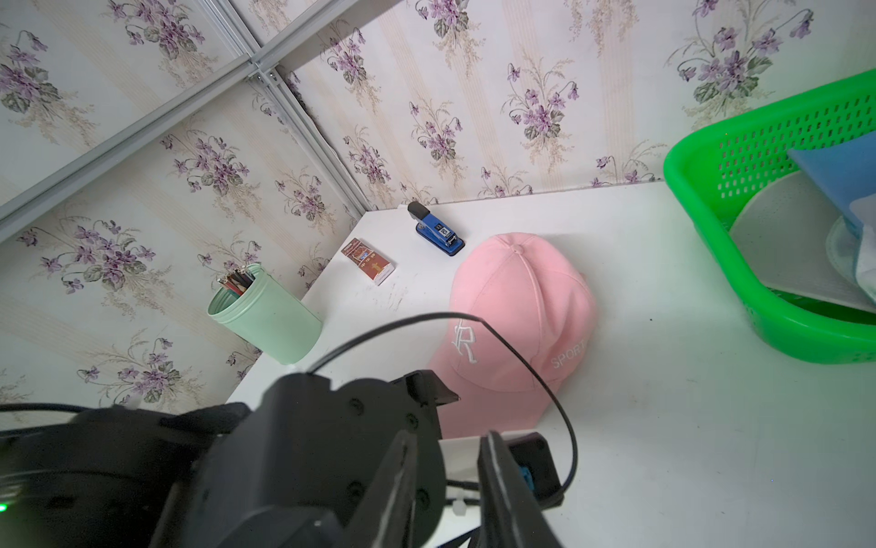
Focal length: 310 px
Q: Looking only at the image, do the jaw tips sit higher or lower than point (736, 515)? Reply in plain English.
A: The jaw tips are higher in the image.
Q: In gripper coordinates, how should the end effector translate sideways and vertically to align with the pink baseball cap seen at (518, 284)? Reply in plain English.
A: To line the gripper up with the pink baseball cap seen at (518, 284) in its own frame, it should move 0.08 meters right and 0.07 meters down.
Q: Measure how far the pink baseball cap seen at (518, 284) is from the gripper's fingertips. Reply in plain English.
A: The pink baseball cap seen at (518, 284) lies roughly 0.25 meters from the fingertips.
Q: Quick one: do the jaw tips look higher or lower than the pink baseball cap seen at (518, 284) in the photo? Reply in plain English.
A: In the photo, the jaw tips appear lower than the pink baseball cap seen at (518, 284).
